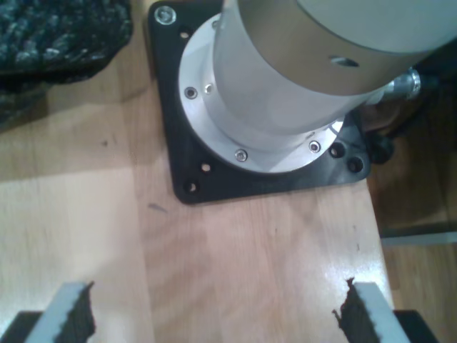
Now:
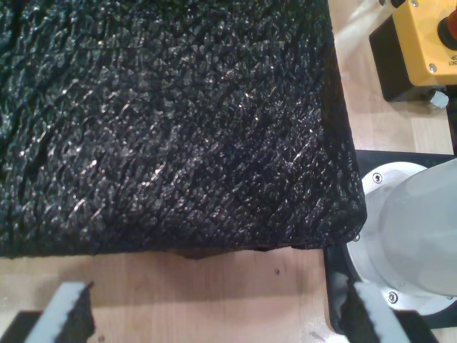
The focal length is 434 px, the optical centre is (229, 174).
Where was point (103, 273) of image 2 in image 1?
out of view
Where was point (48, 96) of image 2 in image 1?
out of view
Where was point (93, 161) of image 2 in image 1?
out of view
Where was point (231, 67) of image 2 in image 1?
out of view
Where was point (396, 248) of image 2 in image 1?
[223, 92]
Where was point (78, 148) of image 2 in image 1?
out of view
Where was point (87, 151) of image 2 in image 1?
out of view
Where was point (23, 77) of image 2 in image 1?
out of view
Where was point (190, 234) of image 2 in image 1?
out of view
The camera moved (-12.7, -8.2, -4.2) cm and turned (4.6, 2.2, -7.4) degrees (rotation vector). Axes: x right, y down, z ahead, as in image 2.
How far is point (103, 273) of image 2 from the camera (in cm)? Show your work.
In image 1: out of view, so can't triangulate
Estimated depth ~ 29.3 cm
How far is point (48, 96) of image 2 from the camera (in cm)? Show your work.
In image 1: out of view, so can't triangulate
Estimated depth ~ 21.4 cm
